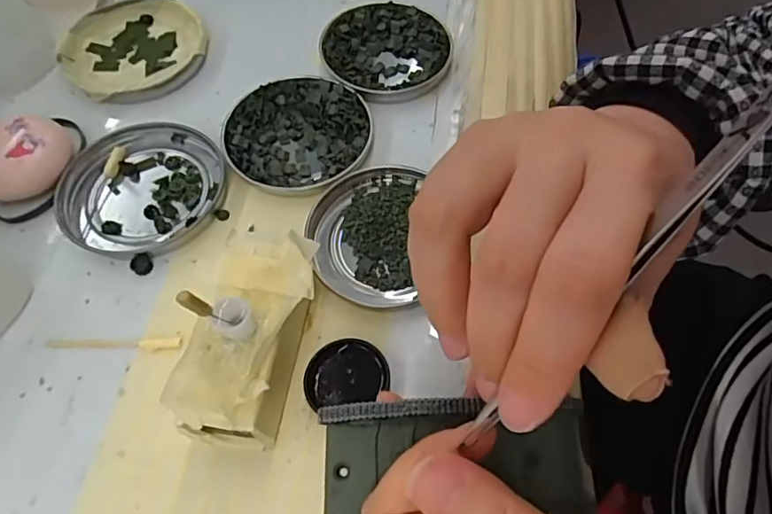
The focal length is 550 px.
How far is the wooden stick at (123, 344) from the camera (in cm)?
24.4
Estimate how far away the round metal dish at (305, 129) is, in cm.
30.1
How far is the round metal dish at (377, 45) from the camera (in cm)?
33.6
